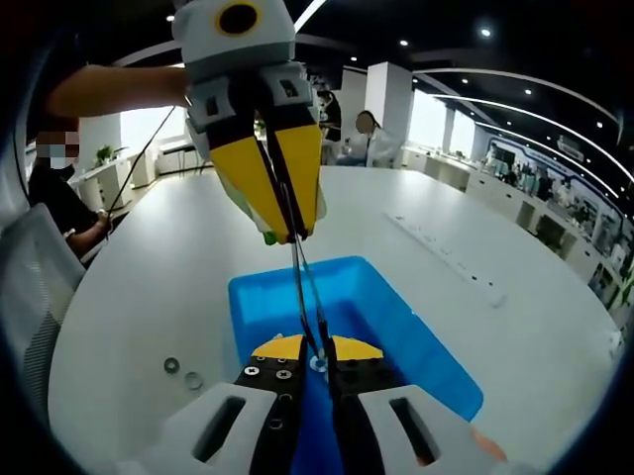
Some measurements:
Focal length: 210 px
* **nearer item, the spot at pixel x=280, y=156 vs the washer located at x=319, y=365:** spot at pixel x=280, y=156
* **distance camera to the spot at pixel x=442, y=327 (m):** 0.180
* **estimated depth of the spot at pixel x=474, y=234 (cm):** 38.7
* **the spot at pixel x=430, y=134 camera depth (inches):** 158.4
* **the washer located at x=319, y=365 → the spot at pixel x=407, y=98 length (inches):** 175.1
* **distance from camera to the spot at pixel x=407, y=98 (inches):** 121.3
